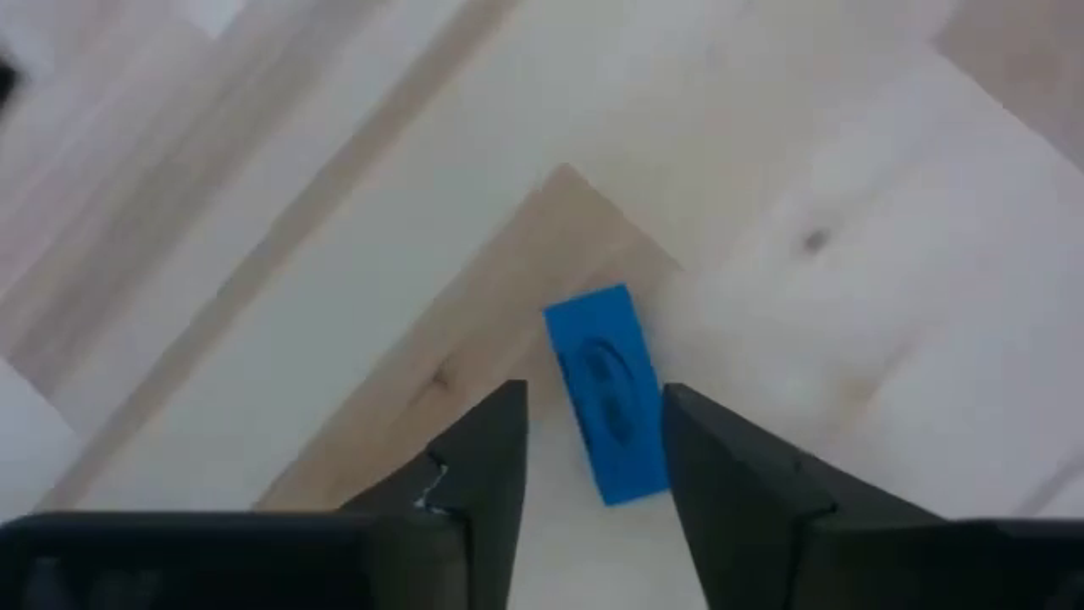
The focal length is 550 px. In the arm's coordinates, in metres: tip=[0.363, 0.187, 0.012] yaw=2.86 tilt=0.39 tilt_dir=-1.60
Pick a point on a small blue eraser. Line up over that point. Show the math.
Small blue eraser: at (608, 393)
Spot straight below the gripper: (596, 391)
Error right in the picture ≈ 0.002 m
Error up in the picture ≈ 0.000 m
Picture right, in the arm's axes = (cos(yaw), sin(yaw)) = (cos(2.86), sin(2.86)) = (-0.961, 0.278)
Picture up, in the arm's axes = (-sin(yaw), cos(yaw)) = (-0.278, -0.961)
Move = error right × picture right + error up × picture up = 0.002 × (-0.961, 0.278) + 0.000 × (-0.278, -0.961) = (-0.002, 0.001) m
Goal = tip + move = (0.363, 0.187) + (-0.002, 0.001) = (0.361, 0.188) m
Length of the move = √((-0.002)² + 0.001²) = 0.002 m
Already lined up (within 0.02 m)? 0.002 < 0.02, so yes
